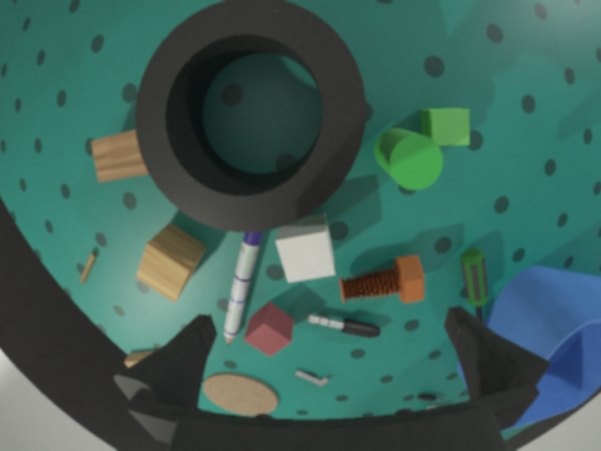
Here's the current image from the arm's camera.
**please estimate depth for the plug seen at <348, 326>**
The range from the camera to the plug seen at <348, 326> is 0.211m.

**please estimate depth for the bolt seen at <388, 282>**
The range from the camera to the bolt seen at <388, 282> is 0.179m.

**please estimate depth for the cylinder seen at <408, 158>**
The range from the camera to the cylinder seen at <408, 158> is 0.127m.

**please estimate depth for the cube seen at <306, 248>**
The range from the camera to the cube seen at <306, 248> is 0.165m.

**please estimate depth for the marker seen at <241, 283>**
The range from the camera to the marker seen at <241, 283> is 0.200m.

**please estimate depth for pixel <416, 312>**
The range from the camera to pixel <416, 312> is 0.217m.

**Can you tell me which is farther away, pixel <114, 211> or pixel <445, 386>?**
Out of pixel <114, 211> and pixel <445, 386>, the one further from the camera is pixel <445, 386>.

